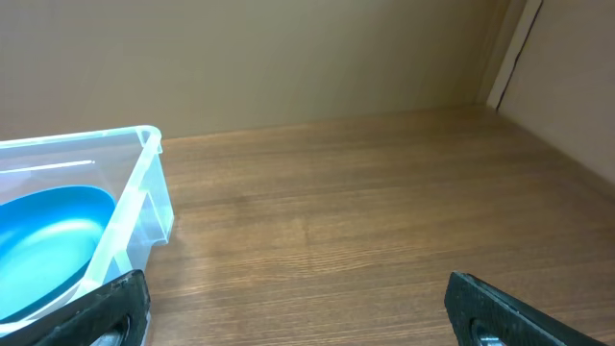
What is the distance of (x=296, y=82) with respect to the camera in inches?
24.73

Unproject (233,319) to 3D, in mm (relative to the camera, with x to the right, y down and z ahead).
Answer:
(-75, 157, 329)

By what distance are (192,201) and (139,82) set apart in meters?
0.27

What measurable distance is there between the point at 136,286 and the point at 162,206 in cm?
35.7

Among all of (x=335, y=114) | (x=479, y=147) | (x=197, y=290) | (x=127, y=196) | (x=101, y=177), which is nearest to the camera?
(x=127, y=196)

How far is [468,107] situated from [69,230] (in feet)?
2.58

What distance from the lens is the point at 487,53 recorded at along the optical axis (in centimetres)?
65.9

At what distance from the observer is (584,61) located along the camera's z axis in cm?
51.6

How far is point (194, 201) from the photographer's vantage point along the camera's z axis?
0.49 metres

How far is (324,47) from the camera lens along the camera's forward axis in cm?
59.7

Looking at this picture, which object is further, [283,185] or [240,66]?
[240,66]

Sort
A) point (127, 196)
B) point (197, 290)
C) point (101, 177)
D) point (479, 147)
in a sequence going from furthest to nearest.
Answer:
point (479, 147) > point (101, 177) > point (197, 290) > point (127, 196)

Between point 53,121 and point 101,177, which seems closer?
point 101,177

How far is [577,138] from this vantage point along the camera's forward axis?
53.7cm

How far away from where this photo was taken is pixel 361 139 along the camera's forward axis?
0.61 m

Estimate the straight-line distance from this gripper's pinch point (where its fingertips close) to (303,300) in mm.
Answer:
272

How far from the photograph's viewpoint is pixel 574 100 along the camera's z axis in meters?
0.54

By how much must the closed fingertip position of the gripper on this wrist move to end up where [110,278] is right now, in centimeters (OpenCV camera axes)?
(-16.5, 5.6, 16.9)

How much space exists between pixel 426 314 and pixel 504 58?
0.61 meters

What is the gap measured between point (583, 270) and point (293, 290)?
339 mm

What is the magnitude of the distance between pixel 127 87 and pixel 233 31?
22.8 centimetres

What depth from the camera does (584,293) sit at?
1.105 ft

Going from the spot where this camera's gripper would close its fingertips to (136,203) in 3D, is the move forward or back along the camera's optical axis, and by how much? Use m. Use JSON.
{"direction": "forward", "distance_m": 0.215}

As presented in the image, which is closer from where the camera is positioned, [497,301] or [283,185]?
[497,301]

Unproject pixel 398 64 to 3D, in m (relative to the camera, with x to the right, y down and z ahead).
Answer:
(0.194, -0.221, 0.642)

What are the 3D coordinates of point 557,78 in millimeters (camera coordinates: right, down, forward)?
(462, -171, 563)

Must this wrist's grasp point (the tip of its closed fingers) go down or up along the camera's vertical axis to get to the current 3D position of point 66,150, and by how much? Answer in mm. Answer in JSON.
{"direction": "up", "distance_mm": 63}
